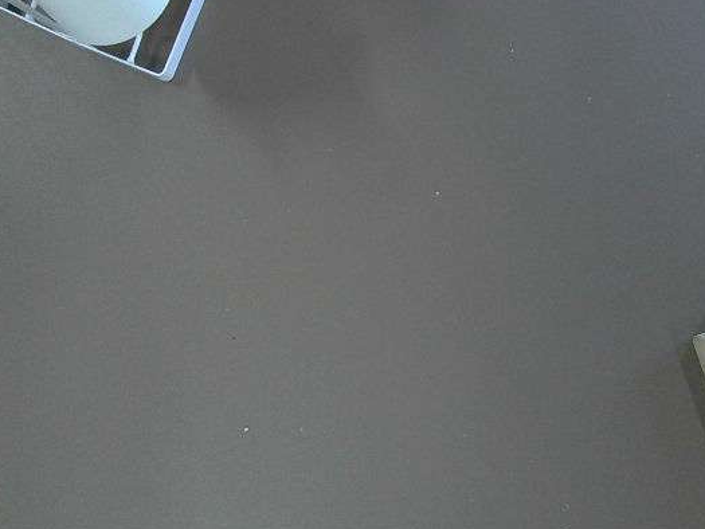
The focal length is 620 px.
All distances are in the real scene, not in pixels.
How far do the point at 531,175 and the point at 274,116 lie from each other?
177 mm

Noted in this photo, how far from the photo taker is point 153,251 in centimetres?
43.3

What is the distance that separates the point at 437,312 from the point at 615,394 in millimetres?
128

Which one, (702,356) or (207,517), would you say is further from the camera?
(207,517)

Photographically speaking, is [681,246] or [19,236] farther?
[19,236]

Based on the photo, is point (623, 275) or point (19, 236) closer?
point (623, 275)

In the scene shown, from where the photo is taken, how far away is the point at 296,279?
424 millimetres

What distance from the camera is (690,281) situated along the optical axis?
0.399m

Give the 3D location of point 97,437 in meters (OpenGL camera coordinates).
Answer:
(-0.174, -0.118, -0.438)

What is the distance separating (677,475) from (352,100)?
12.87 inches

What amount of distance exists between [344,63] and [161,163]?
0.142 m

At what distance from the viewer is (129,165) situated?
434mm

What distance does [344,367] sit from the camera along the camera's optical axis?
0.421 meters

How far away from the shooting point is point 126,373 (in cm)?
43.6

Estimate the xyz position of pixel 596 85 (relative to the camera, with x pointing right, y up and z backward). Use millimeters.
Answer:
(161, 118, -403)

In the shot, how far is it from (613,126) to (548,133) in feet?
0.138

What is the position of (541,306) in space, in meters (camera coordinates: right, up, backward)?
(0.125, -0.028, -0.408)

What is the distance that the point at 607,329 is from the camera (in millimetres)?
405

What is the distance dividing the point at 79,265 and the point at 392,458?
25.1cm

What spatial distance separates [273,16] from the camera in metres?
0.423

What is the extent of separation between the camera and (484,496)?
41.4 centimetres
